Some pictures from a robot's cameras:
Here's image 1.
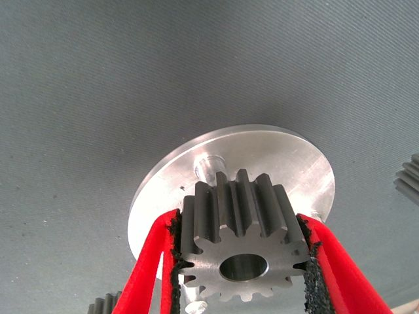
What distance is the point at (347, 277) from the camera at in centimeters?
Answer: Approximately 6.5cm.
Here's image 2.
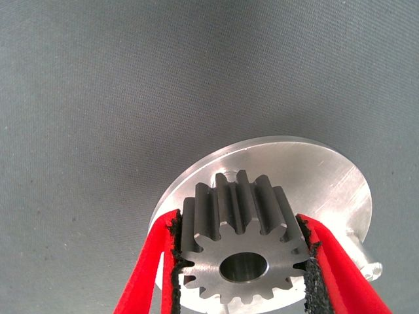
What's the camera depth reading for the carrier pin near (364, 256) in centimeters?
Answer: Roughly 13.8cm.
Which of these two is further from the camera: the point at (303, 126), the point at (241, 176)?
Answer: The point at (303, 126), it's more distant.
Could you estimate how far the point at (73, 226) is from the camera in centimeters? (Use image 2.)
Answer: Close to 13.0cm.
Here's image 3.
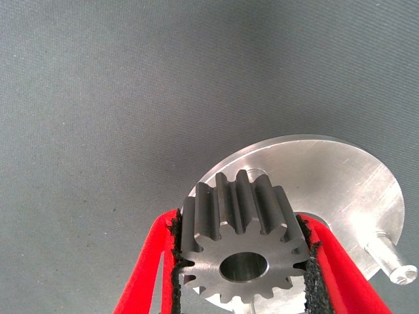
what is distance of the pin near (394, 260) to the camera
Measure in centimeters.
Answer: Estimated at 13.5cm.
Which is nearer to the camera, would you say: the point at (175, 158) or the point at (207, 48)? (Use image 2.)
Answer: The point at (207, 48) is nearer.
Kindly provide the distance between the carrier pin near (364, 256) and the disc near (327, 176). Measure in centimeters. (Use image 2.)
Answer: Around 5.2cm, point to point.
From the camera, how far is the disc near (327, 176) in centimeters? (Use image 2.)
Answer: Somewhere near 12.8cm.
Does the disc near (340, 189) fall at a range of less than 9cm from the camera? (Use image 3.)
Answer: no
